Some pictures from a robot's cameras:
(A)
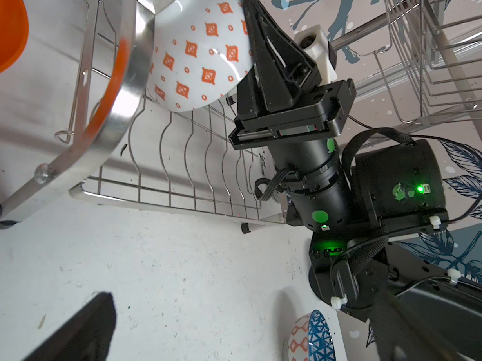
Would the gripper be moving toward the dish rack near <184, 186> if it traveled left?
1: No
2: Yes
2
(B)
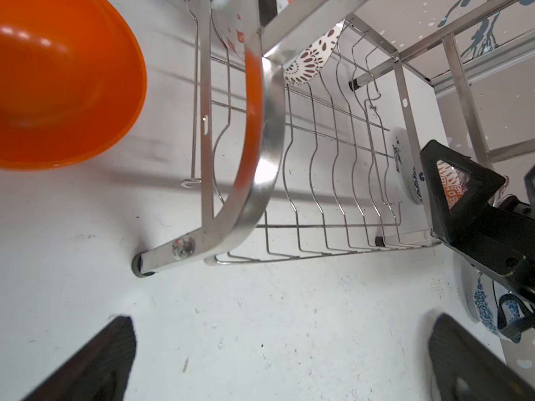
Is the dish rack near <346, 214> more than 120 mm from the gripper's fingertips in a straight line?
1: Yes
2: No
1
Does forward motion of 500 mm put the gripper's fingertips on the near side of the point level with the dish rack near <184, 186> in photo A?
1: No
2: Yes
1
